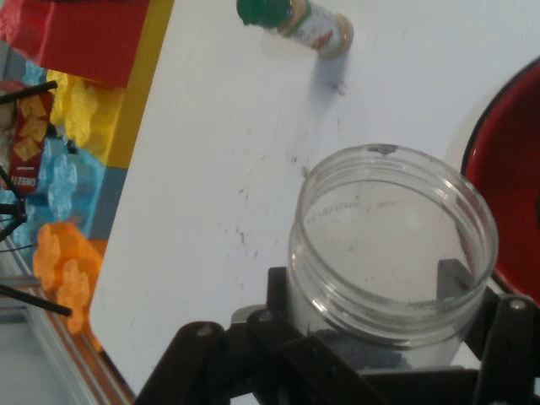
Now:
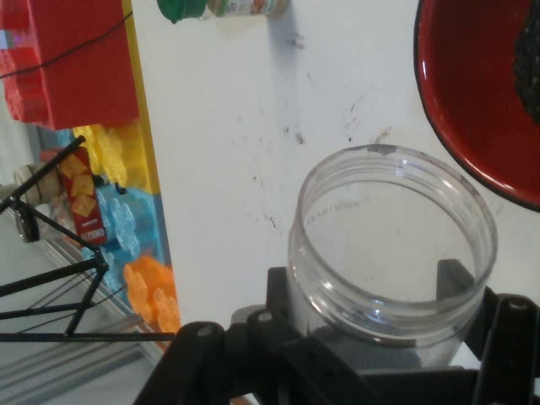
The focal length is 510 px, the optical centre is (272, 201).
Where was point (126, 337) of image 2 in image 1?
[21, 297]
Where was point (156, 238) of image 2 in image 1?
[91, 209]
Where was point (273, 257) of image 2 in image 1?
[232, 270]
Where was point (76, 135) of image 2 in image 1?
[48, 78]
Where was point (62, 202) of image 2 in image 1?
[6, 137]
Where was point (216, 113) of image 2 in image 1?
[226, 118]
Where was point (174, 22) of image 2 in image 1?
[245, 24]
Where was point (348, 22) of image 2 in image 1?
[396, 91]
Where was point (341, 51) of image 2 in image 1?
[378, 112]
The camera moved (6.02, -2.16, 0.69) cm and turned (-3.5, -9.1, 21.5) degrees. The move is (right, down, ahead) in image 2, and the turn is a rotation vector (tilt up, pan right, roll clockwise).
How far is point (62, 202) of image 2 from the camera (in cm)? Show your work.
In image 1: (6, 137)
Lens distortion: small
With the camera's turn undone = (6, 137) rotated by (3.5, 9.1, -21.5) degrees = (90, 193)
Shift in x = 90 - 62 = 28 px
Pixels from centre = 90 - 272 = -182 px
Depth = (focal length · move right - pixels from centre · move ahead) / shift = (510 · 6.02 - (-182) · 0.69) / 28 = (3070.2 - (-125.58)) / 28 = 3195.78 / 28 = 114.1 cm
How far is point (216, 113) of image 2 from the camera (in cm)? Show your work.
In image 1: (226, 118)
Lens distortion: small
With the camera's turn undone = (226, 118) rotated by (3.5, 9.1, -21.5) degrees = (272, 95)
Shift in x = 272 - 216 = 56 px
Pixels from centre = 272 - 272 = 0 px
Depth = (focal length · move right - pixels from centre · move ahead) / shift = (510 · 6.02 - 0 · 0.69) / 56 = (3070.2 - 0) / 56 = 3070.2 / 56 = 54.8 cm
